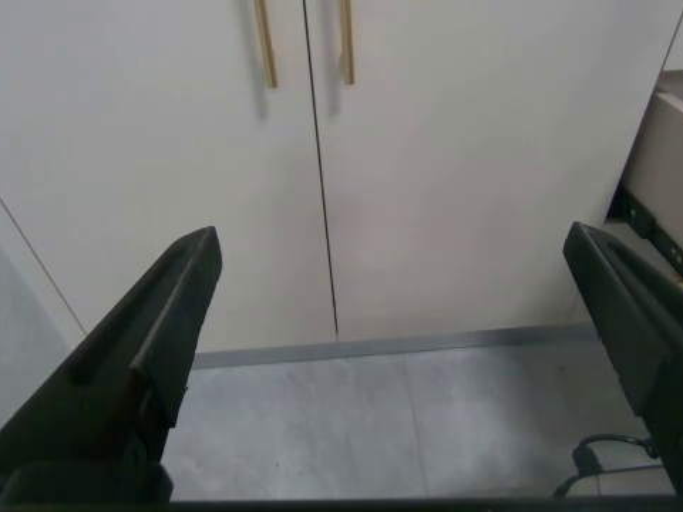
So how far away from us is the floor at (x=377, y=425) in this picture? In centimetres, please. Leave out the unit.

81.4

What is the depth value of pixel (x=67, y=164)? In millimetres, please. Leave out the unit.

564

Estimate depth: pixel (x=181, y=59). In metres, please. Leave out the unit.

0.492

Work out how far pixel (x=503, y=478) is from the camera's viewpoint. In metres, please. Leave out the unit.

0.731

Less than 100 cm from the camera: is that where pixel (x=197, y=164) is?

yes

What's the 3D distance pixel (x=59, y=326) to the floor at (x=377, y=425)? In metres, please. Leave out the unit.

0.536

